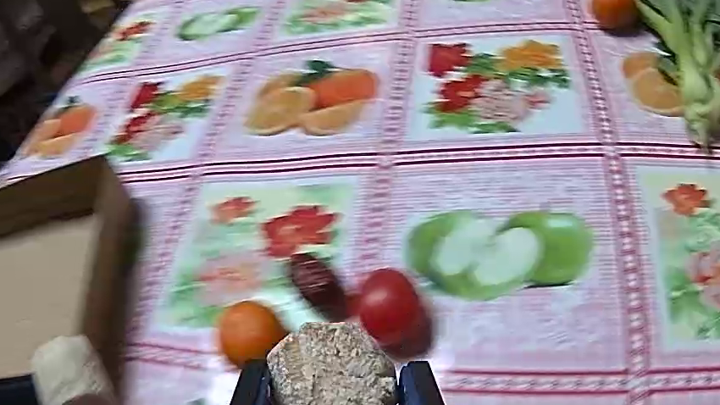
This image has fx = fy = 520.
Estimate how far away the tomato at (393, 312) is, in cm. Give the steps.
Real span ~ 3.0 cm
Edges: (366, 278), (411, 335)
Span in pixels = sqrt((411 - 366)**2 + (335 - 278)**2) = 73 px
Distance = focal length * real span / span in pixels = 520 * 3.0 / 73 = 21.4 cm
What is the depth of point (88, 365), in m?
0.166
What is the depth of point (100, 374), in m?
0.166
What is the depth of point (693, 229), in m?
0.204
